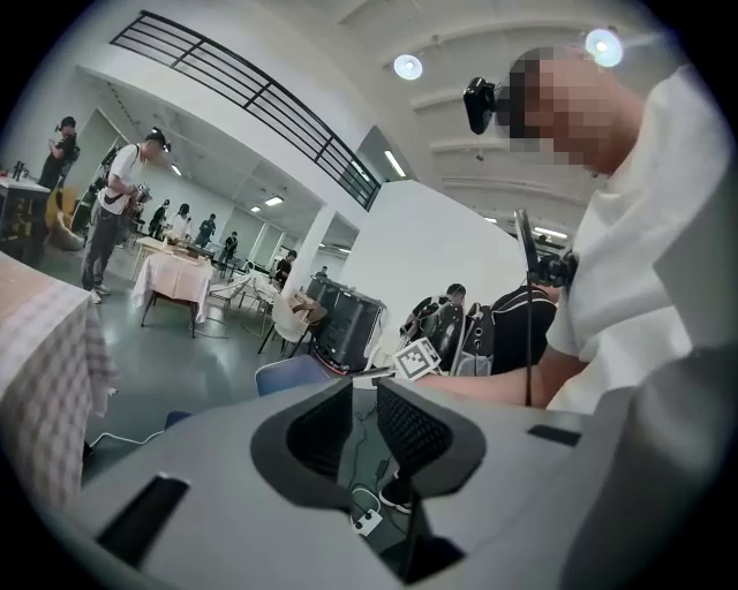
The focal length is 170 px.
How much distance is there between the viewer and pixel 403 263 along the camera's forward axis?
2.940 metres

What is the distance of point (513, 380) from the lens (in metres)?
0.275

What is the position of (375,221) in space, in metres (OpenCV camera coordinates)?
(0.144, -1.541, 3.551)

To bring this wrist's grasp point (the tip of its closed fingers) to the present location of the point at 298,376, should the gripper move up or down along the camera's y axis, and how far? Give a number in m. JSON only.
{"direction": "down", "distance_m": 0.258}

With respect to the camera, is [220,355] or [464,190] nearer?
[220,355]

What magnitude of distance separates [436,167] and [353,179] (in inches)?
143.47

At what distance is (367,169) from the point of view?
3418 millimetres

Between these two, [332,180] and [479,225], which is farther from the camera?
[332,180]

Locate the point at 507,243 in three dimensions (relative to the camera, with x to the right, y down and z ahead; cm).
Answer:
(202.8, -73.2, 208.8)

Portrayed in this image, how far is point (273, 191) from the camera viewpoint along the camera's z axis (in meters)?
3.497

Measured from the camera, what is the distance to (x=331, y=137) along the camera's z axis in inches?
104.92

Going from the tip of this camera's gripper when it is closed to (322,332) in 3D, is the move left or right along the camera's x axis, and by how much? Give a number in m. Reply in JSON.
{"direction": "left", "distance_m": 0.660}

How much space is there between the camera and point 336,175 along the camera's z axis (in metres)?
3.146

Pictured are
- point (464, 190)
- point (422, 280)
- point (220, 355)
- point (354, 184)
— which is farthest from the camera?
point (464, 190)

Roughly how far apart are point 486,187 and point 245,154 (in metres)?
6.486

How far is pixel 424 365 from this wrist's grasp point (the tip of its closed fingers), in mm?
243

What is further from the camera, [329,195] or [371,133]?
[371,133]

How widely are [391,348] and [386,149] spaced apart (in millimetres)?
5339

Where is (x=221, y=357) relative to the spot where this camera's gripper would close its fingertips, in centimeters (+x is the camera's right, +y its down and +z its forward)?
(-141.0, 56.1, 121.1)

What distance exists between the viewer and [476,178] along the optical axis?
4.420m

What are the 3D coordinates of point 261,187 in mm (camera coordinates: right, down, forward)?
(-2571, -2561, 3399)

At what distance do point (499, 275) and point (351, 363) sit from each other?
2.380 metres

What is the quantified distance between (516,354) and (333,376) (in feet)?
6.523

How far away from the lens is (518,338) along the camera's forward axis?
461 millimetres

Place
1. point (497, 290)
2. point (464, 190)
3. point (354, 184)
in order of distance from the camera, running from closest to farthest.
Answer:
point (497, 290)
point (354, 184)
point (464, 190)

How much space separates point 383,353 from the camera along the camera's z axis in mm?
2247

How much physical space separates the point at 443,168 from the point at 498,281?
4976mm
